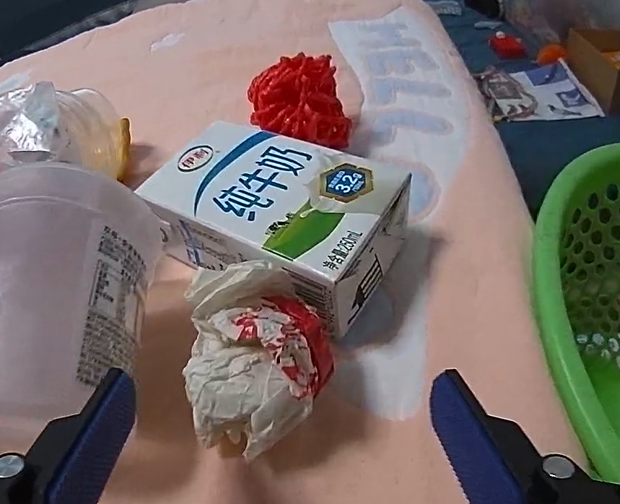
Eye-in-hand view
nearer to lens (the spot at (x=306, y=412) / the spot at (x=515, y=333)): the spot at (x=306, y=412)
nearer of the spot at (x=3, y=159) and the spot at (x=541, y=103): the spot at (x=3, y=159)
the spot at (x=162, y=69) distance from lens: 38.4 cm
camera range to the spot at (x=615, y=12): 76.8 cm
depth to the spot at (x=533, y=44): 91.7 cm
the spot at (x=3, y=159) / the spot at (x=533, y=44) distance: 113.1 cm
